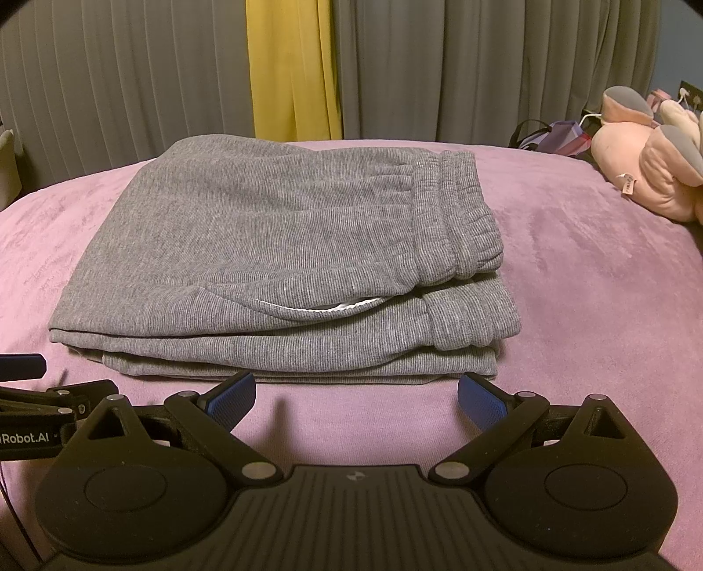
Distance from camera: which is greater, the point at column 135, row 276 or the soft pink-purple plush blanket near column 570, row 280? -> soft pink-purple plush blanket near column 570, row 280
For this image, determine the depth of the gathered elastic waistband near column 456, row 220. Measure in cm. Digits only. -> 17.8
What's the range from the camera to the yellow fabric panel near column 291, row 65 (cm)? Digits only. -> 83.3
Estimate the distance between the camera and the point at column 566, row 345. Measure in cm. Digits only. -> 20.9
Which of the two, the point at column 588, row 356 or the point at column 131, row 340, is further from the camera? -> point at column 588, row 356
